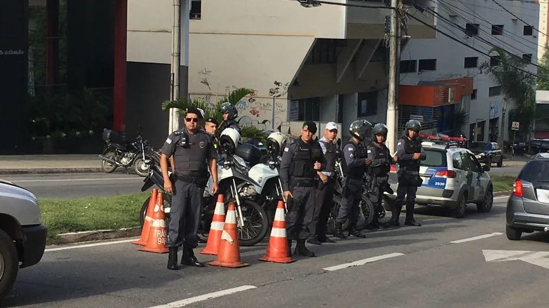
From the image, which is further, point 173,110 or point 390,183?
point 173,110

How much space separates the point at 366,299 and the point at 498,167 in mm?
43599

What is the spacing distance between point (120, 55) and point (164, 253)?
841 inches

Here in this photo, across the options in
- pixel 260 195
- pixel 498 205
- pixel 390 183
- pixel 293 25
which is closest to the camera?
pixel 260 195

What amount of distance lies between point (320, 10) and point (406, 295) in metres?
30.9

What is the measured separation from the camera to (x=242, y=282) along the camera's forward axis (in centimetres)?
985

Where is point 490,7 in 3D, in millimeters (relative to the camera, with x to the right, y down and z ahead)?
(17970, -12199, 73043)

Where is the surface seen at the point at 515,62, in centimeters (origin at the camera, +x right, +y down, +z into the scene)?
(1831, -692, 6670)

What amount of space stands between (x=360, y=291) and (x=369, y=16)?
32308mm

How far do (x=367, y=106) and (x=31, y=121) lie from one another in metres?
26.9

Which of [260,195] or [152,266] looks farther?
[260,195]

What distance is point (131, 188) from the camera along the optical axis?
20666 millimetres

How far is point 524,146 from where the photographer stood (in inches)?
2777

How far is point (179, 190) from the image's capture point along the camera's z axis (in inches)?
404

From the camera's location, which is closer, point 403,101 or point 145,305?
point 145,305

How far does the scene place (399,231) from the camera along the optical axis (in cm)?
1554

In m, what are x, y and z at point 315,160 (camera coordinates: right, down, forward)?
(0.55, 0.09, 11.92)

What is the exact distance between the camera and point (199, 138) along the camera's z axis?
34.2 ft

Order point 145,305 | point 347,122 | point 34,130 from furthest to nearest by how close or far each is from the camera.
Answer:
1. point 347,122
2. point 34,130
3. point 145,305

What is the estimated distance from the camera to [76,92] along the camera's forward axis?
31.3 meters

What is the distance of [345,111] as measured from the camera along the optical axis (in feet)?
162

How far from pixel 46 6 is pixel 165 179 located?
22.9 metres

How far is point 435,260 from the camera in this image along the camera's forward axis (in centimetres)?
1239
